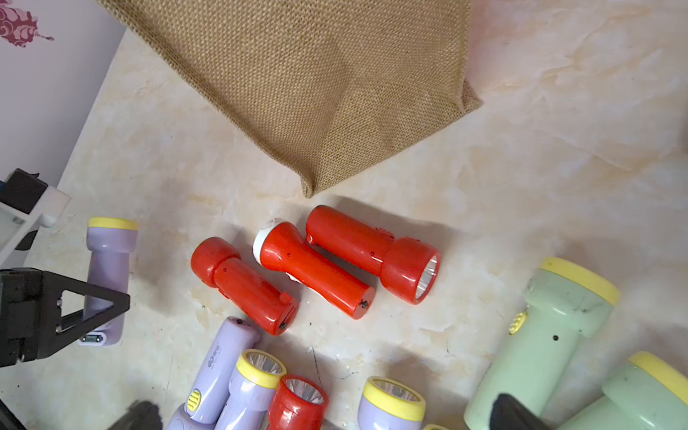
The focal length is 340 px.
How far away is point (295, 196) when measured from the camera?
375mm

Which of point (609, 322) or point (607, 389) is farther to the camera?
point (609, 322)

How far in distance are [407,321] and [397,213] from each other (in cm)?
9.3

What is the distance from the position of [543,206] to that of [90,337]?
42.7 centimetres

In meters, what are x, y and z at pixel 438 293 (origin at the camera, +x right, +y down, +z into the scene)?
(0.079, 0.062, 0.289)

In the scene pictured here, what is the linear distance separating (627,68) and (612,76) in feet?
0.04

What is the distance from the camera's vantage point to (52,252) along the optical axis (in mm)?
526

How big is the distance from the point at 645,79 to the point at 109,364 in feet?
2.02

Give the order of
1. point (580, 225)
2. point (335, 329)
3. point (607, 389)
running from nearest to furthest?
point (607, 389) < point (580, 225) < point (335, 329)

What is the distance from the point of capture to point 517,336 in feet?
0.77

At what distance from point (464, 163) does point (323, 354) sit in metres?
0.21

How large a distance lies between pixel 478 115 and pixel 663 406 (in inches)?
9.13

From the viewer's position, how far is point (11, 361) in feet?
0.80

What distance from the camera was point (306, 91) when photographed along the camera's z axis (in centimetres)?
25.2

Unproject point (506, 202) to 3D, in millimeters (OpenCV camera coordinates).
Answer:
(135, -9, 292)

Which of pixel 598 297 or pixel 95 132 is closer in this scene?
pixel 598 297

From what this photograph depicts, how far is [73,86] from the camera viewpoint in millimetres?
636

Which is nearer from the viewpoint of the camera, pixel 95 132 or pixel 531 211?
pixel 531 211

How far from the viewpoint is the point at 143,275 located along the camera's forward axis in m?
0.43

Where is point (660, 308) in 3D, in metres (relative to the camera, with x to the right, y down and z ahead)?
(0.211, 0.059, 0.236)

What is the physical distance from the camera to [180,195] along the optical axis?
1.472 feet

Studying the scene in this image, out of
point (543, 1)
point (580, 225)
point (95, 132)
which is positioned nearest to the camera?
point (580, 225)

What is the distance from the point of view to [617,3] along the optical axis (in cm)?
30.8
